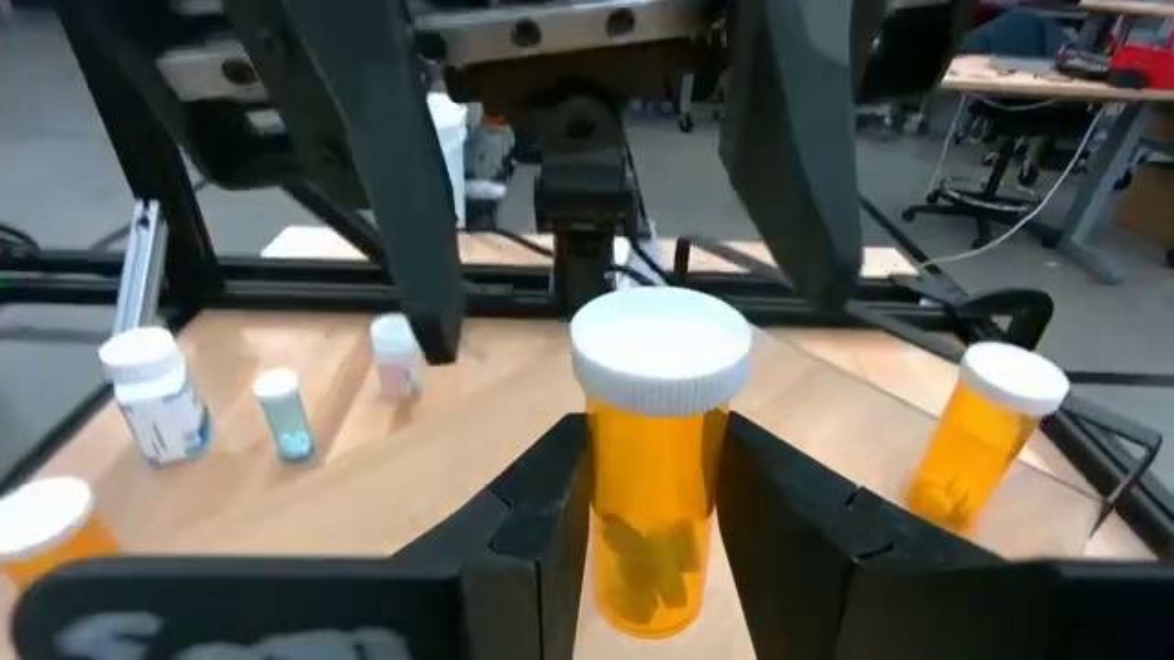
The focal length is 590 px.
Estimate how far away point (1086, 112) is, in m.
2.483
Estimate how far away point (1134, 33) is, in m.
2.468
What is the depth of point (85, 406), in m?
0.440
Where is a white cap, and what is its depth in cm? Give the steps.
Pixel: (657, 336)
Edges: (573, 351), (749, 351)
Size in the image = 749 − 573 = 176 px
Real size ≈ 2.4 cm
Depth = focal length × real size / size in the image = 590 × 2.4 / 176 = 8.0 cm
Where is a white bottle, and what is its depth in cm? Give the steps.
Pixel: (166, 411)
Edges: (129, 331), (184, 457)
Size in the image = √((184 − 129)² + (457 − 331)²) = 137 px
Real size ≈ 9.0 cm
Depth = focal length × real size / size in the image = 590 × 9.0 / 137 = 38.8 cm
